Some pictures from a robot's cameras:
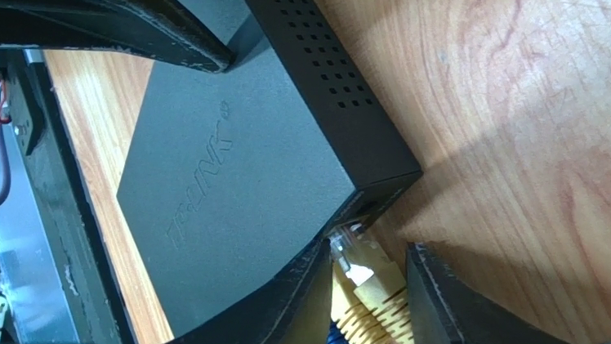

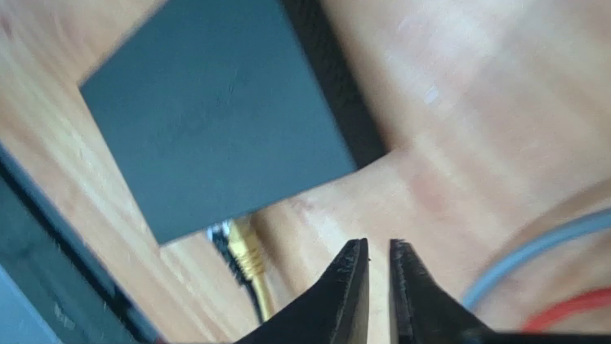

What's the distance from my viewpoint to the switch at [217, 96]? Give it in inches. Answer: 9.8 inches.
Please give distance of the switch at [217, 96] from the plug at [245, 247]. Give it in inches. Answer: 3.5 inches.
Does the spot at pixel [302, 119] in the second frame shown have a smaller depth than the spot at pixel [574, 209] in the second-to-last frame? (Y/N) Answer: N.
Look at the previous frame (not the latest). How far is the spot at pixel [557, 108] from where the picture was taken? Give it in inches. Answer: 4.2 inches.
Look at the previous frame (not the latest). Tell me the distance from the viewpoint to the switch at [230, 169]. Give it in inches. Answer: 7.0 inches.
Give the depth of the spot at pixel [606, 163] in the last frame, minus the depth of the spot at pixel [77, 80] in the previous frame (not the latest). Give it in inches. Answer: -8.5 inches.
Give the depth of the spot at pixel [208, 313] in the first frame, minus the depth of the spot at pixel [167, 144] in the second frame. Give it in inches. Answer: -2.9 inches.
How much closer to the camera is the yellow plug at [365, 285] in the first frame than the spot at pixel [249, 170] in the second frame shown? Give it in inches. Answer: 4.1 inches.
